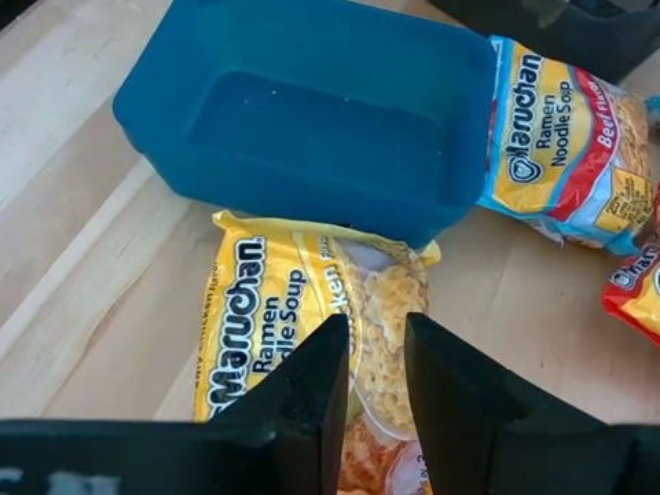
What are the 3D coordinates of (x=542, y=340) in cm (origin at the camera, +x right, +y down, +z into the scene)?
(12.3, 5.4, 25.5)

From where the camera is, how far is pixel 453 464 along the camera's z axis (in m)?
0.073

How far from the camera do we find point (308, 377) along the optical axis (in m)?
0.071

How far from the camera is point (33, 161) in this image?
27.4cm

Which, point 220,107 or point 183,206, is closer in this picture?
point 183,206

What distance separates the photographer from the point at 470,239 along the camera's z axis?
0.914 ft

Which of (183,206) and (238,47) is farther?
(238,47)

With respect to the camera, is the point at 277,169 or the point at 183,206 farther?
the point at 183,206

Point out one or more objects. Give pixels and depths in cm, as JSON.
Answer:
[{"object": "teal bin", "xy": [300, 124], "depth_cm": 30.4}]

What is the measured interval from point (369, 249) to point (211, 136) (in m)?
0.138

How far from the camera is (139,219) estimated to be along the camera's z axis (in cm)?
26.4

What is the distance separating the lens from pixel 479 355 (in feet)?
0.265

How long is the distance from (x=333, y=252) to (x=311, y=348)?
0.142 meters

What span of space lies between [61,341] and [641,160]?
1.131ft

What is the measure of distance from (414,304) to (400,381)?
3.7cm

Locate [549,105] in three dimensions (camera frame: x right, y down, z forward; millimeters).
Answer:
(137, -89, 276)

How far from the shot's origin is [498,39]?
0.297 metres

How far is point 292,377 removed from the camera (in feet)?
0.232
